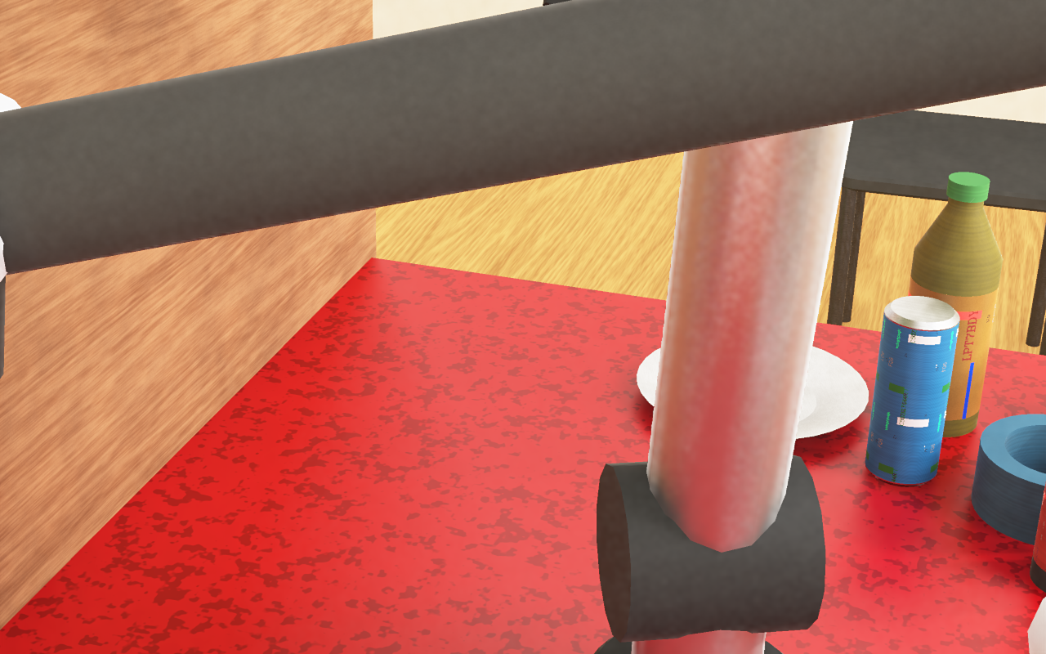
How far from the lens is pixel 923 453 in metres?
1.235

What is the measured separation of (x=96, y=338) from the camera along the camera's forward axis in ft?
3.704

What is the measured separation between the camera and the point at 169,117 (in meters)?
0.617

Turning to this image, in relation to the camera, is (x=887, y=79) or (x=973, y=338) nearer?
(x=887, y=79)

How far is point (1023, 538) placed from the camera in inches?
46.67

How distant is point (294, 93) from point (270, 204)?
0.042m

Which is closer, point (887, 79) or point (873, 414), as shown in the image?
point (887, 79)

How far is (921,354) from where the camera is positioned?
1.199 meters

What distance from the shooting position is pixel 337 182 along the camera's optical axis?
0.616 metres

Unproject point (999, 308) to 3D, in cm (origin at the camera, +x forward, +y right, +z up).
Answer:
(360.3, 100.9, 3.9)

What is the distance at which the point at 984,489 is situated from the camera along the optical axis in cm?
120.6

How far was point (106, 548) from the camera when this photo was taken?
115.3cm

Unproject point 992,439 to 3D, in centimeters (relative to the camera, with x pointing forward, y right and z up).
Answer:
(122.0, 33.7, -8.1)

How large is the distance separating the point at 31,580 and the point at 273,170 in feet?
1.889

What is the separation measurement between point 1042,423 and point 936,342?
0.385 feet

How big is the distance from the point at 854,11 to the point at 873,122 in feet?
9.008

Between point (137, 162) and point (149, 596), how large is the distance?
1.803 ft

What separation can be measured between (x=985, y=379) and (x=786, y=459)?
23.16 inches

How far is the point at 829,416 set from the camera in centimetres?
132.3

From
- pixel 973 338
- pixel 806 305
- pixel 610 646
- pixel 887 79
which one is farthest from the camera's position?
pixel 973 338

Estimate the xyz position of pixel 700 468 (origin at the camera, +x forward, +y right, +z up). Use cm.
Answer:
(86.4, 9.0, -7.2)

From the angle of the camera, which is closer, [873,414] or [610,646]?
[610,646]

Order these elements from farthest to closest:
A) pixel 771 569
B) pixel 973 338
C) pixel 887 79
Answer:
pixel 973 338 → pixel 771 569 → pixel 887 79
